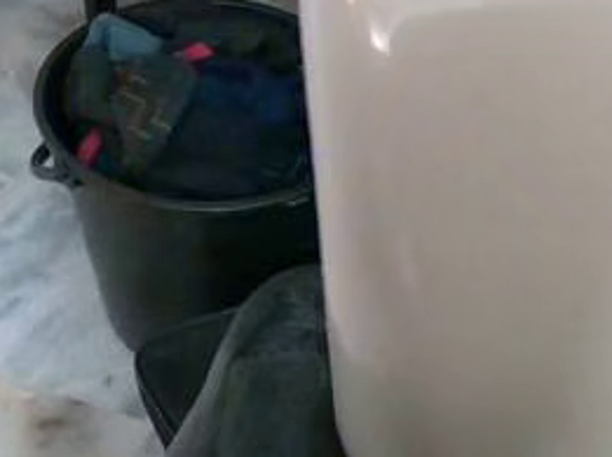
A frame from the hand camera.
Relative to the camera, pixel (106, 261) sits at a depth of 87.8 cm.
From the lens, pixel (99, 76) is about 84.8 cm away.
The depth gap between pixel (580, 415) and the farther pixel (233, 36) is 83.4 cm.
